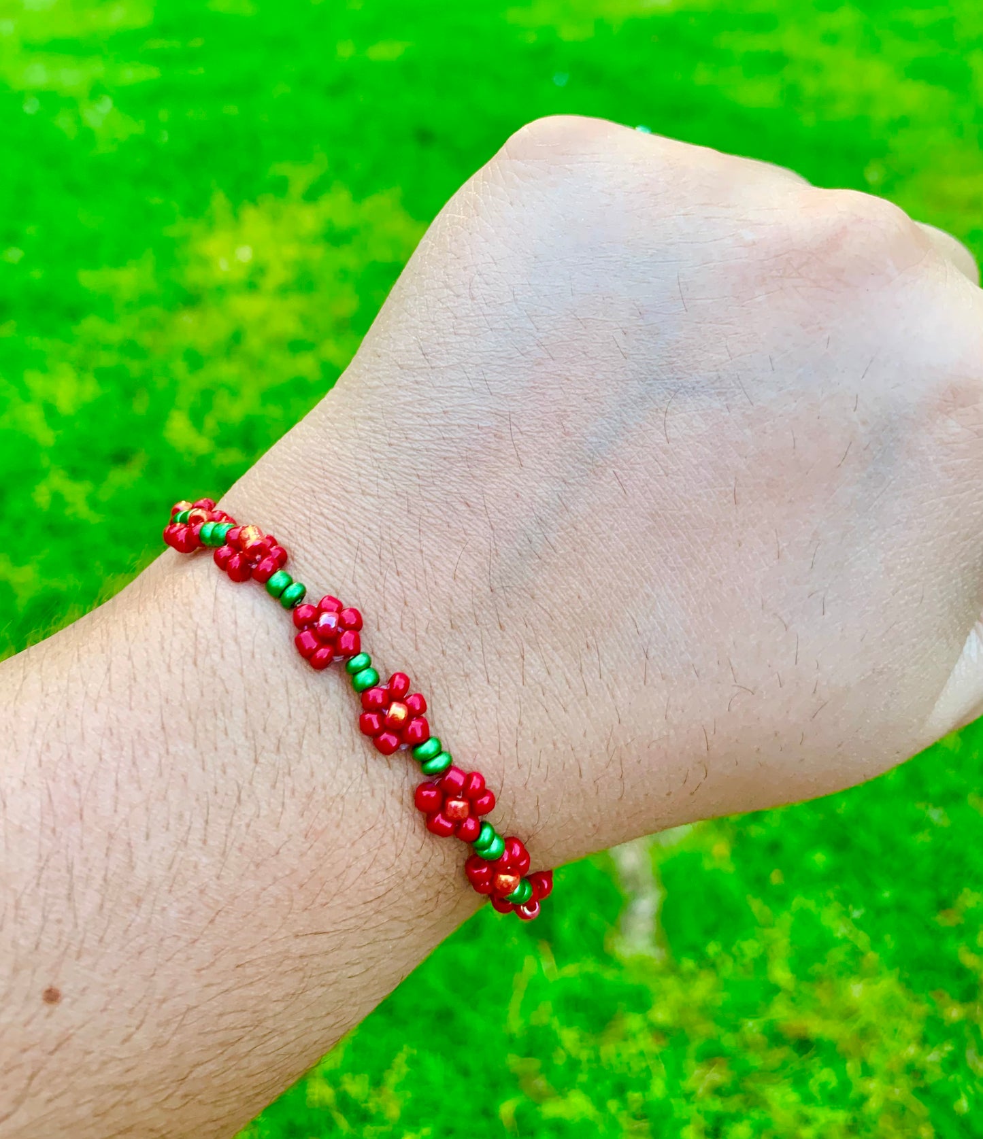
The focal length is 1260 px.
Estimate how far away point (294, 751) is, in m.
0.139
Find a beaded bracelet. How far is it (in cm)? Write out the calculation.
Position in the image: (379, 704)
Opposite edges: (198, 499), (537, 916)
Apparent span = sqrt((537 - 198)^2 + (916 - 499)^2) = 537 px
Real span: about 6.0 cm
Depth = focal length * real span / apparent span = 1260 * 6.0 / 537 = 14.1 cm
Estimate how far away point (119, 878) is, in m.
0.132
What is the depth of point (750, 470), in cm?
14.9
